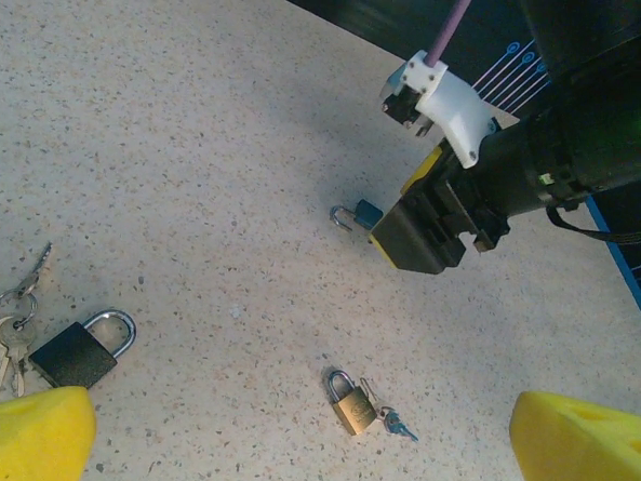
(1) Using a heat-style depth colormap where near is light and far is dark, would the black padlock @ (77, 350) or the blue padlock @ (366, 215) be the lighter patch? Answer the black padlock @ (77, 350) or the blue padlock @ (366, 215).
Solution: The black padlock
(2) After a horizontal mirror of the image, is the blue padlock @ (366, 215) found to the left or right of the black padlock @ (77, 350)?
Solution: Left
(3) After the wrist spins the camera half a turn around its viewing axis, where would the black padlock @ (77, 350) be relative to the blue padlock @ (366, 215): left or right?
Solution: Right
(4) Someone says the black padlock @ (77, 350) is nearer to the camera than the blue padlock @ (366, 215). Are they right?
Solution: Yes
